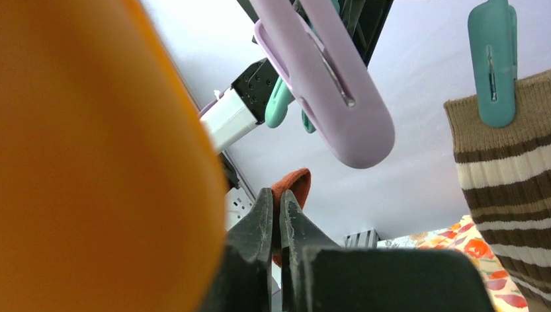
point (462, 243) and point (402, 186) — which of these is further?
point (402, 186)

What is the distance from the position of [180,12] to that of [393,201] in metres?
0.707

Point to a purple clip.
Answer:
[328,84]

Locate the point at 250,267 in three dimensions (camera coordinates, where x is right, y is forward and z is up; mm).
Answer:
(-4, 43, -17)

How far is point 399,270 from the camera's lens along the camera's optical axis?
1.24 inches

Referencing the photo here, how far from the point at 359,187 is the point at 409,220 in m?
0.148

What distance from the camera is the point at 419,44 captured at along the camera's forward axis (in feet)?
1.803

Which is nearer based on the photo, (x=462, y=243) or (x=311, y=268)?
(x=311, y=268)

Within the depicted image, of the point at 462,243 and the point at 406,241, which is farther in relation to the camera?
the point at 406,241

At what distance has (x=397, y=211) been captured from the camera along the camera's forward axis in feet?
2.326

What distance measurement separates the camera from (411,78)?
58.0 cm

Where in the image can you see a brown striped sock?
(506, 176)

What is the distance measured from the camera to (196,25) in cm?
71.0

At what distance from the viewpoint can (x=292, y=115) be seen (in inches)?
28.33

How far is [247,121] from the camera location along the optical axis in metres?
0.345

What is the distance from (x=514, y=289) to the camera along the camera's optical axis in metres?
0.411

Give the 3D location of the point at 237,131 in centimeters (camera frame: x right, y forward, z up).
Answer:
(-4.8, 36.0, 3.1)

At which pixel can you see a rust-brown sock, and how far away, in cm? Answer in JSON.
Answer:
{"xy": [292, 186], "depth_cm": 14.3}

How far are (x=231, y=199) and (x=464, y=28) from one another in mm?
518

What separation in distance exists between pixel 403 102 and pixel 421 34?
13.6cm
